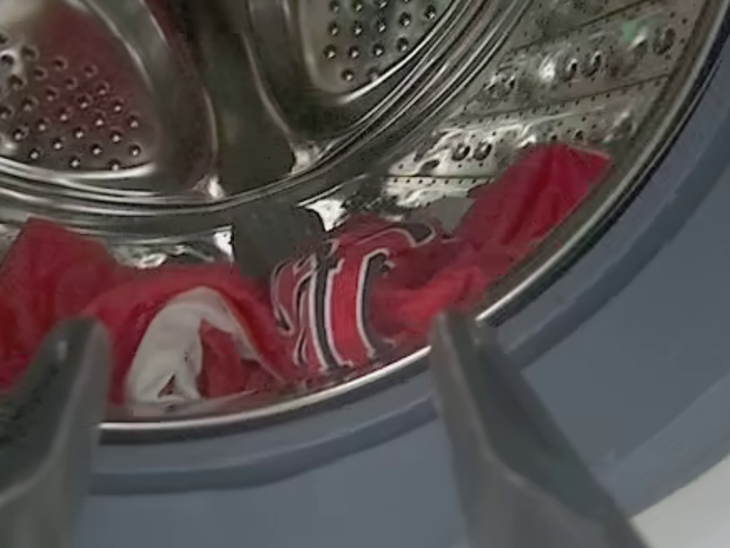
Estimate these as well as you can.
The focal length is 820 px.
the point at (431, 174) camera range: 21.6 in
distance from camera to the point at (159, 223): 22.9 in
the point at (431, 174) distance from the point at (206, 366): 9.9 in
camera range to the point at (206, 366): 13.6 in
